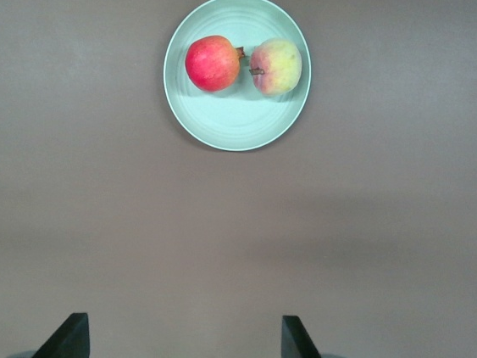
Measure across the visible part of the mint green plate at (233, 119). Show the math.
Physical size ≈ 22.4 cm
Edges: (163, 74), (310, 74)
Apparent size = 310 − 163 = 147 px
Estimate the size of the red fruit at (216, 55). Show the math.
Physical size ≈ 7.5 cm
Edges: (200, 88), (225, 38)
Apparent size = √((225 − 200)² + (88 − 38)²) = 56 px
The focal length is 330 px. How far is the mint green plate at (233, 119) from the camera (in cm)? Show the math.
Distance from the camera = focal length × physical size ÷ apparent size = 330 × 22.4 ÷ 147 = 50.3 cm
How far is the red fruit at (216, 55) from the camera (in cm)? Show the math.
Distance from the camera = focal length × physical size ÷ apparent size = 330 × 7.5 ÷ 56 = 44.2 cm
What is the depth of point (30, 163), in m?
0.560
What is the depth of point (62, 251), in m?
0.603
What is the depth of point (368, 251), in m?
0.597
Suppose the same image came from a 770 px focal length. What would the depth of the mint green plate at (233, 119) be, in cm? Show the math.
Distance from the camera = focal length × physical size ÷ apparent size = 770 × 22.4 ÷ 147 = 117.3 cm
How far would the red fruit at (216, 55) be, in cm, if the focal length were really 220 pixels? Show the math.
Distance from the camera = focal length × physical size ÷ apparent size = 220 × 7.5 ÷ 56 = 29.5 cm
